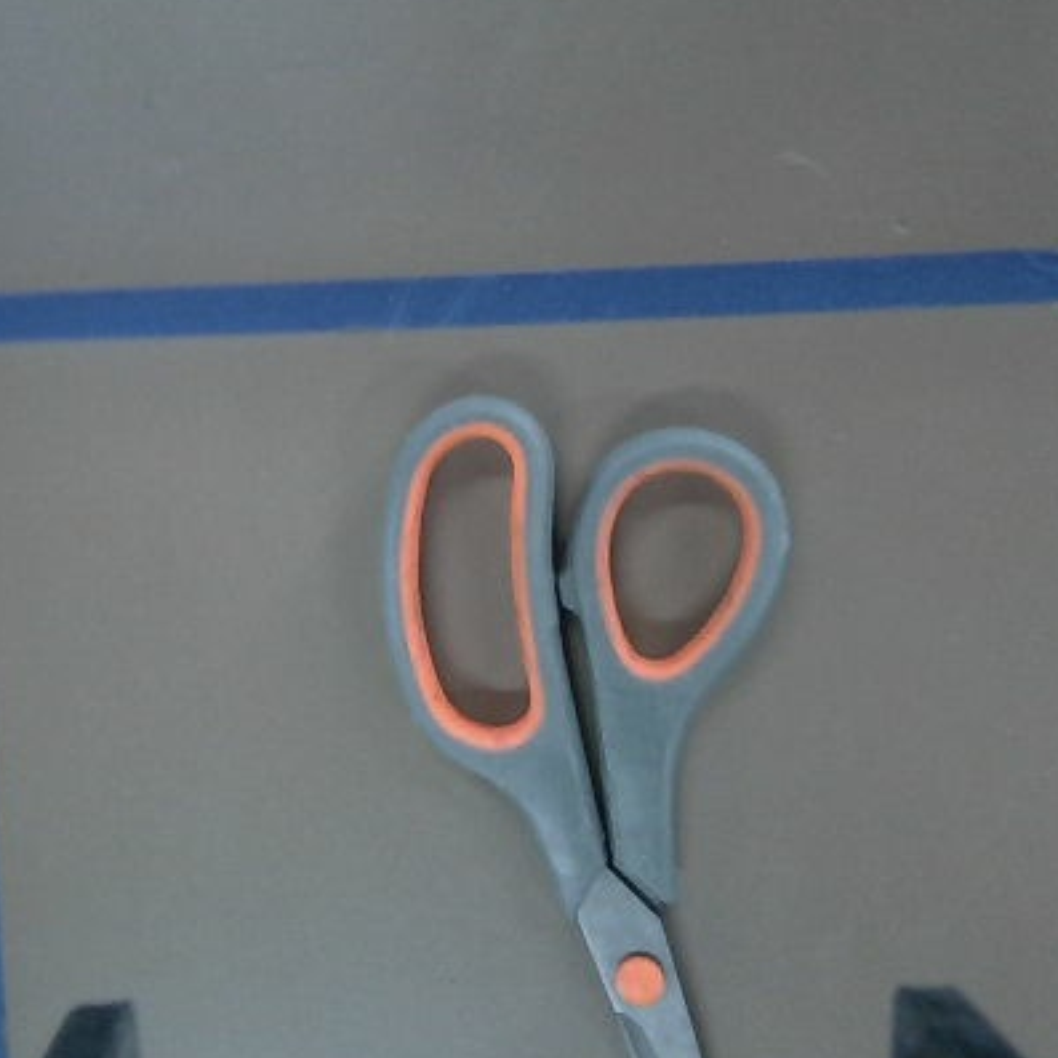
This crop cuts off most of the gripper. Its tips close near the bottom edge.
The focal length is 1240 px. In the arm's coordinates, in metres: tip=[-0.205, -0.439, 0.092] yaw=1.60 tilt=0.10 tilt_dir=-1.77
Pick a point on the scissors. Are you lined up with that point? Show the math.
Scissors: at (614, 872)
Going straight down, the gripper lands at: (523, 824)
Offset right in the image ≈ 0.019 m
Offset up in the image ≈ -0.011 m
Image right, in the arm's axes = (cos(yaw), sin(yaw)) = (cos(1.60), sin(1.60)) = (-0.029, 1.000)
Image up, in the arm's axes = (-sin(yaw), cos(yaw)) = (-1.000, -0.029)
Move = offset right · image right + offset up · image up = 0.019 · (-0.029, 1.000) + (-0.011) · (-1.000, -0.029) = (0.010, 0.019) m
Target = tip + move = (-0.205, -0.439) + (0.010, 0.019) = (-0.195, -0.420) m
Length of the move = √(0.010² + 0.019²) = 0.021 m
Lined up (within 0.02 m)? 0.021 ≥ 0.02, so no
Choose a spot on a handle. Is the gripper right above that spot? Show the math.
Handle: at (531, 758)
Going straight down, the gripper lands at: (523, 824)
Offset right in the image ≈ 0.002 m
Offset up in the image ≈ 0.015 m
Image right, in the arm's axes = (cos(yaw), sin(yaw)) = (cos(1.60), sin(1.60)) = (-0.029, 1.000)
Image up, in the arm's axes = (-sin(yaw), cos(yaw)) = (-1.000, -0.029)
Move = offset right · image right + offset up · image up = 0.002 · (-0.029, 1.000) + 0.015 · (-1.000, -0.029) = (-0.015, 0.002) m
Target = tip + move = (-0.205, -0.439) + (-0.015, 0.002) = (-0.220, -0.437) m
Length of the move = √((-0.015)² + 0.002²) = 0.015 m
Lined up (within 0.02 m)? 0.015 < 0.02, so yes
